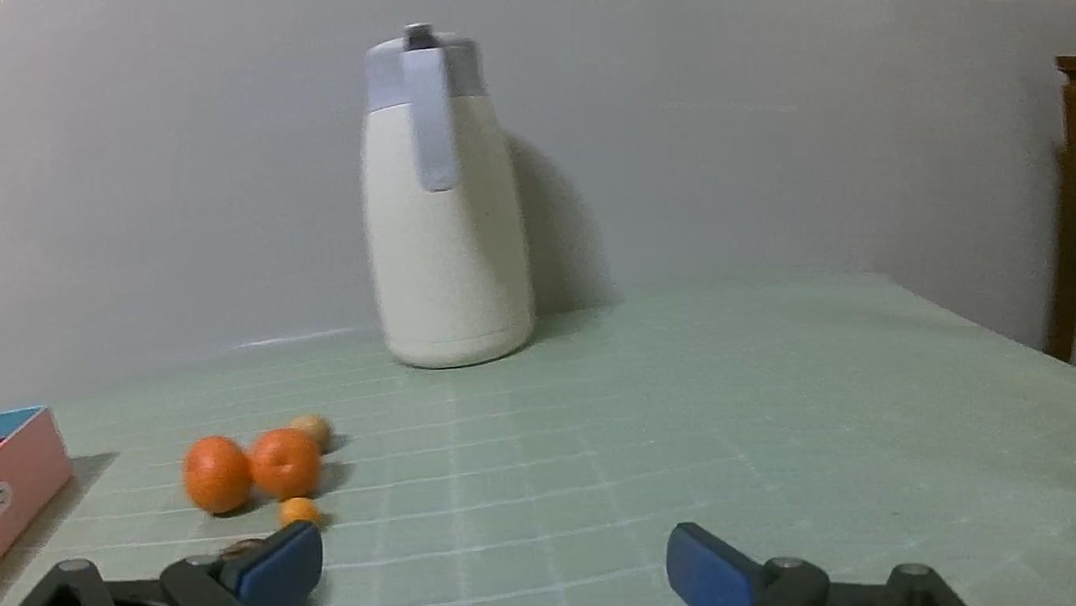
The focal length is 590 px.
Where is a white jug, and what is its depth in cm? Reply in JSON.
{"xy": [438, 183], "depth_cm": 37.6}
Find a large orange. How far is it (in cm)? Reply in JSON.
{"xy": [284, 461], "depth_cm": 30.1}
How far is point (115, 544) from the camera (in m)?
0.282
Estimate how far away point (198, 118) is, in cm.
50.9
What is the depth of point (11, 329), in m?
0.563
